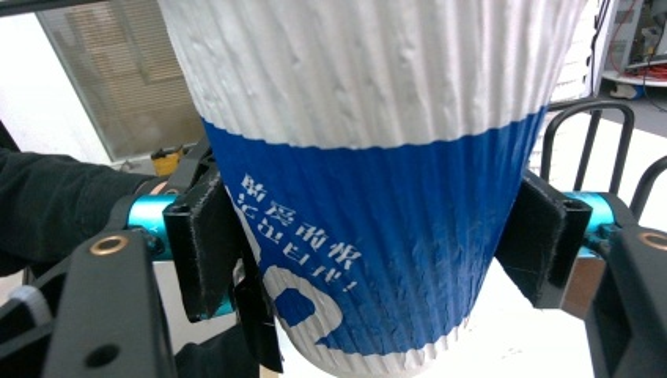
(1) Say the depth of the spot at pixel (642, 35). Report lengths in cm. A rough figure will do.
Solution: roughly 238 cm
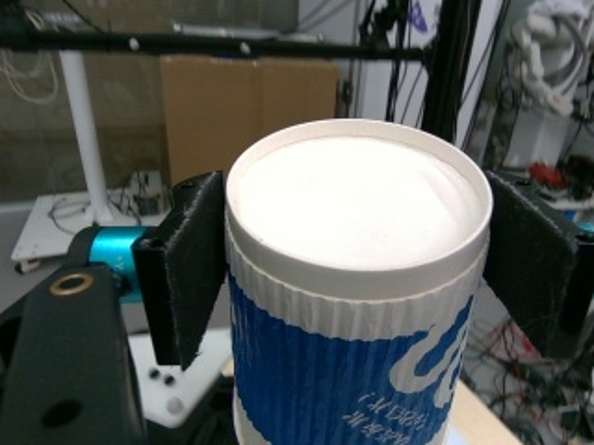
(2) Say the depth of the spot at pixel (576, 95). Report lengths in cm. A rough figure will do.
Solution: roughly 242 cm
